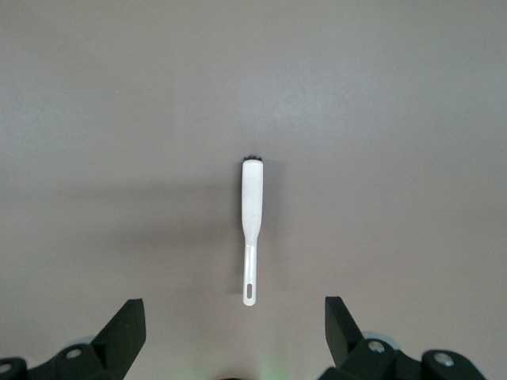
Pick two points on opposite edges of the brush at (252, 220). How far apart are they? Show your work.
Actual span ≈ 27.6 cm
Endpoints: (252, 158), (252, 305)
Span in the image = 305 - 158 = 147 px
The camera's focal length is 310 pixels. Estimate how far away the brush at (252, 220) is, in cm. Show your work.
Distance from the camera = focal length * actual span / span in the image = 310 * 27.6 / 147 = 58.2 cm
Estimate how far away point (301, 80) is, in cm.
58.3
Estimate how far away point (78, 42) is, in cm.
56.4
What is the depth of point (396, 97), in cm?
59.1
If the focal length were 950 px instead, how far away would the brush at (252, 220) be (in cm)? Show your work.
Distance from the camera = focal length * actual span / span in the image = 950 * 27.6 / 147 = 178.4 cm
